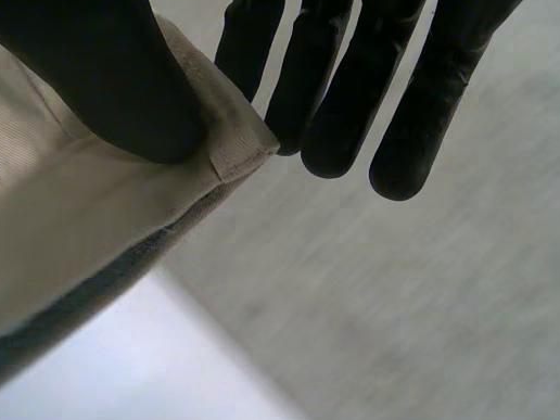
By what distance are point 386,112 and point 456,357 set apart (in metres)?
0.34

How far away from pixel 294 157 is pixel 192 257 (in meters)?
0.23

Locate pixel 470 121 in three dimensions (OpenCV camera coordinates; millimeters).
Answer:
(255, -120, 573)

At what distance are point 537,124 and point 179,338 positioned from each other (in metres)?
0.55

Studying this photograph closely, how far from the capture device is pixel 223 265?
2.210 feet

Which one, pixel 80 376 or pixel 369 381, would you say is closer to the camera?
pixel 80 376

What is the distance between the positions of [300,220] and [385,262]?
13.5 centimetres

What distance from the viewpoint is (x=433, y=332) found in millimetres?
592

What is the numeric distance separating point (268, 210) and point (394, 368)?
0.28 metres

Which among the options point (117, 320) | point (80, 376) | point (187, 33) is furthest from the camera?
point (187, 33)

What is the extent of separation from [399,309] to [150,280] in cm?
37.0

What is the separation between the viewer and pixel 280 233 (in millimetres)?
647

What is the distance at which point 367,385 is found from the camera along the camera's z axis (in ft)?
2.02

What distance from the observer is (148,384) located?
48.5 centimetres

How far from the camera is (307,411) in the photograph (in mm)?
639

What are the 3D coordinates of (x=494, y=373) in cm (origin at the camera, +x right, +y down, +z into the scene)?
(27.9, 21.3, 57.4)

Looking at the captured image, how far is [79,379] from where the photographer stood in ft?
1.41

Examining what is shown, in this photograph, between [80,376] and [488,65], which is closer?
[80,376]

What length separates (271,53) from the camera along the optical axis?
2.121 feet

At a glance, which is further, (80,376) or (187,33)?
(187,33)

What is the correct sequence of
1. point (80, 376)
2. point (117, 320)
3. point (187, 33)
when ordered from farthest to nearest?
point (187, 33), point (117, 320), point (80, 376)

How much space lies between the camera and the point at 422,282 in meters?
0.59

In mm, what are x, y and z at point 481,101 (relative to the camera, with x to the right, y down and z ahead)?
(268, -145, 569)
